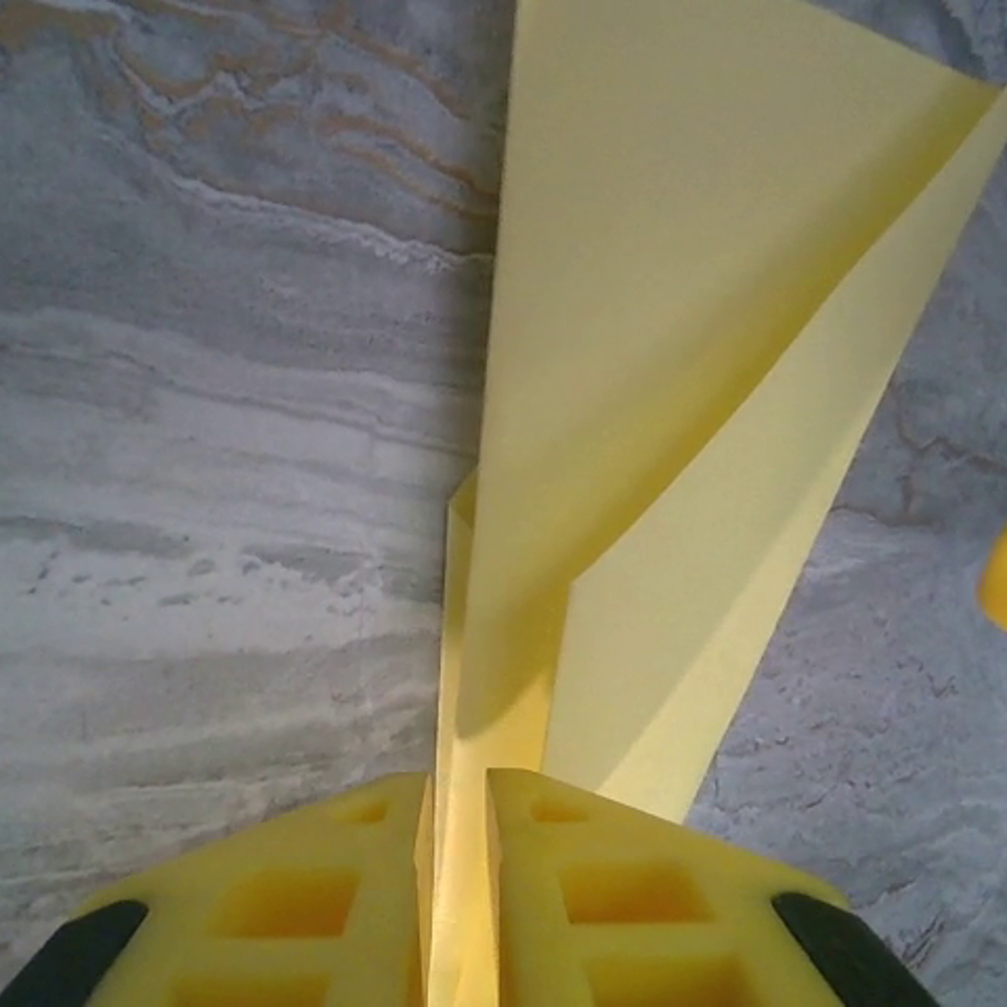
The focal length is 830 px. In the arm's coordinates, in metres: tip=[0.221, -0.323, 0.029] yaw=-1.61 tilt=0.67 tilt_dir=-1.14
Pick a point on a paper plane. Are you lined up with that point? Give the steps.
Paper plane: at (684, 378)
Going straight down, the gripper lands at: (391, 767)
Error right in the picture ≈ 0.045 m
Error up in the picture ≈ 0.049 m
Picture right, in the arm's axes = (cos(yaw), sin(yaw)) = (cos(-1.61), sin(-1.61)) = (-0.039, -0.999)
Picture up, in the arm's axes = (-sin(yaw), cos(yaw)) = (0.999, -0.039)
Move = error right × picture right + error up × picture up = 0.045 × (-0.039, -0.999) + 0.049 × (0.999, -0.039) = (0.047, -0.047) m
New position = tip + move = (0.221, -0.323) + (0.047, -0.047) = (0.268, -0.370) m
Distance to move = √(0.047² + (-0.047)²) = 0.066 m
Lined up (within 0.02 m)? 0.066 ≥ 0.02, so no
